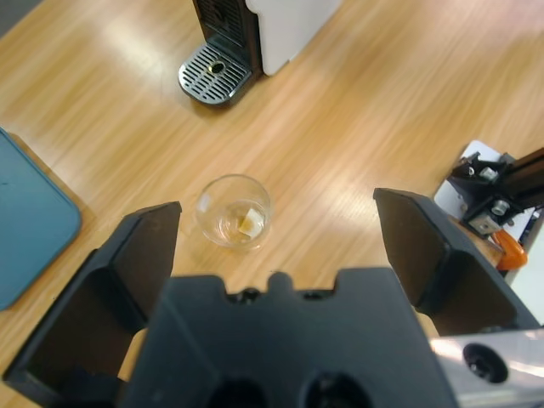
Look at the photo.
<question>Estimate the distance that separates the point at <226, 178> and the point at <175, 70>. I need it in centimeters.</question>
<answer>The point at <175, 70> lies at a distance from the point at <226, 178> of about 23.6 centimeters.</answer>
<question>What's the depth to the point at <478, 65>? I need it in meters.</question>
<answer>Along the camera's viewing axis, the point at <478, 65> is 0.363 meters out.</answer>
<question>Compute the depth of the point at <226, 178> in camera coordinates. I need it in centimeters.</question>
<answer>The point at <226, 178> lies at roughly 24.8 centimeters from the camera.</answer>
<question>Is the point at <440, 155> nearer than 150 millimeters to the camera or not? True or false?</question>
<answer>False.</answer>
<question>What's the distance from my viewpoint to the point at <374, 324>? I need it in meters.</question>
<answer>The distance from the camera to the point at <374, 324> is 0.047 meters.</answer>
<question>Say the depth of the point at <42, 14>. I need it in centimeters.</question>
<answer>The depth of the point at <42, 14> is 39.5 centimeters.</answer>
